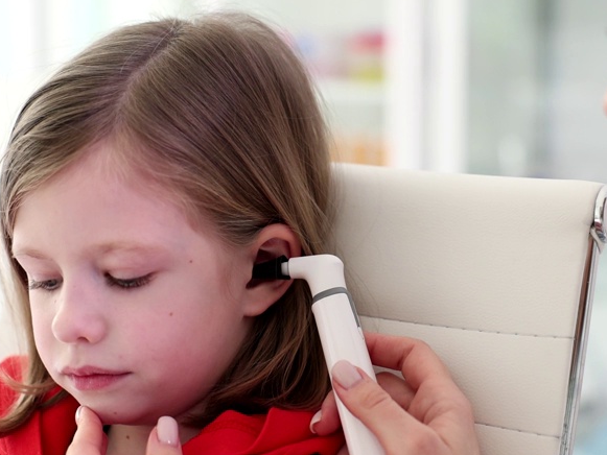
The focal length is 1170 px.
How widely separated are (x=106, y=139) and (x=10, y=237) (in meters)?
0.14

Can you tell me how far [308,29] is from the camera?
281 cm

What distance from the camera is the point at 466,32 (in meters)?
2.36

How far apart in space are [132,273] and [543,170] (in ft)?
5.60

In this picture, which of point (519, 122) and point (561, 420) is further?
point (519, 122)

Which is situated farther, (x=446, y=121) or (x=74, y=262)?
(x=446, y=121)

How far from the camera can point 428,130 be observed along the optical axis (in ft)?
8.08

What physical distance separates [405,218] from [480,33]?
4.99 ft

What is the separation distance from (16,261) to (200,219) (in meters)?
0.20

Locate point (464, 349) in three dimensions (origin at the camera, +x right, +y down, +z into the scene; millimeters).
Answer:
(131, 99, 954)

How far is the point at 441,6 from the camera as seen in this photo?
238cm

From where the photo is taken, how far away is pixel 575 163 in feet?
8.02

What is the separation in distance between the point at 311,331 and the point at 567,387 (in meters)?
0.22

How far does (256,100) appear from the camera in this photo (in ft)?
3.23

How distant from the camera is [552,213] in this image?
926 millimetres

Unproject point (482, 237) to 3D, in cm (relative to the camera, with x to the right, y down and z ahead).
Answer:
(15, 1, 96)

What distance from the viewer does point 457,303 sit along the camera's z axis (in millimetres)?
965

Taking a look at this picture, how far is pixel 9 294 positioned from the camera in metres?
1.08

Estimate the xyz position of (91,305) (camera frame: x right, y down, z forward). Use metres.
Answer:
(-0.16, 0.06, 0.91)

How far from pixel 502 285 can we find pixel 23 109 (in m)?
0.43

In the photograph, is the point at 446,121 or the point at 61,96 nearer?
the point at 61,96
